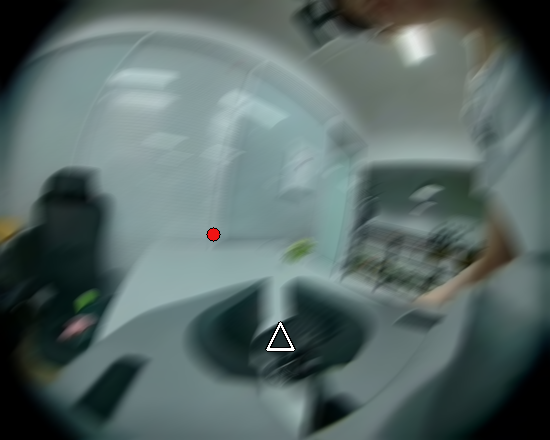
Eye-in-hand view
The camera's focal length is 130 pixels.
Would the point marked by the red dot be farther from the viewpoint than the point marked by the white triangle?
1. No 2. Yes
2
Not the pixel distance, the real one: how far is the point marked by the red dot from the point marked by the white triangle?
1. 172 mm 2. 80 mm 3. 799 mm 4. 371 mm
3
